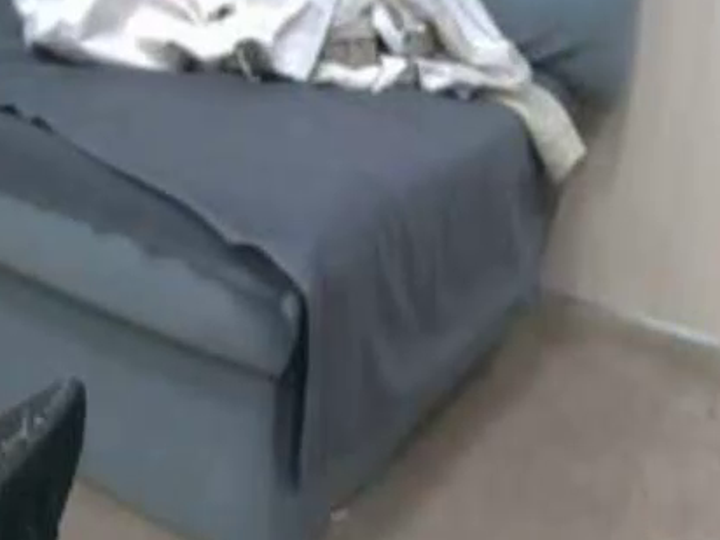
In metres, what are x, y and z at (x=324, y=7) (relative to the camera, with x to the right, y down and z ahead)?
(-0.042, -0.221, 1.013)

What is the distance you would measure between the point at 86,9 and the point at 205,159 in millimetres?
303

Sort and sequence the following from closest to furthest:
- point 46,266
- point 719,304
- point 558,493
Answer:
point 46,266, point 558,493, point 719,304

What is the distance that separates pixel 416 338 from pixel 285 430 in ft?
0.66

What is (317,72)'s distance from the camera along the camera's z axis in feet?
3.31

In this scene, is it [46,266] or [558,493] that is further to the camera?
[558,493]

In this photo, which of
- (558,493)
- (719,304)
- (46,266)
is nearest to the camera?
(46,266)

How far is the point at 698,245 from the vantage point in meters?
1.26

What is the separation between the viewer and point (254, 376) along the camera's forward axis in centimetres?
69.9

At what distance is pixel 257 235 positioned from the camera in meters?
0.67

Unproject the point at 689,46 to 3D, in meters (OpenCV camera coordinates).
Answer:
(0.451, -0.226, 1.222)

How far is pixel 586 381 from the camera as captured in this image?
1152 mm

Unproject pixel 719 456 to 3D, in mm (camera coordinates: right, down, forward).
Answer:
(434, 171, 1032)

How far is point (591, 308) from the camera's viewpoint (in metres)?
1.34

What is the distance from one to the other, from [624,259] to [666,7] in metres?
0.27

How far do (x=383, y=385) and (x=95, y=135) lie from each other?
0.31 meters

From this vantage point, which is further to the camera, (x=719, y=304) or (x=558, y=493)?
(x=719, y=304)

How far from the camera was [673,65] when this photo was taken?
123.4 centimetres

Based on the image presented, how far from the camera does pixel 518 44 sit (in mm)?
1157

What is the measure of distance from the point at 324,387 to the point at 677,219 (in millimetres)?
769

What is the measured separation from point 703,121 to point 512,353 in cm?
35.9

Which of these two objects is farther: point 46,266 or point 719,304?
point 719,304

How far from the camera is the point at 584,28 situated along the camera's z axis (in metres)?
1.16
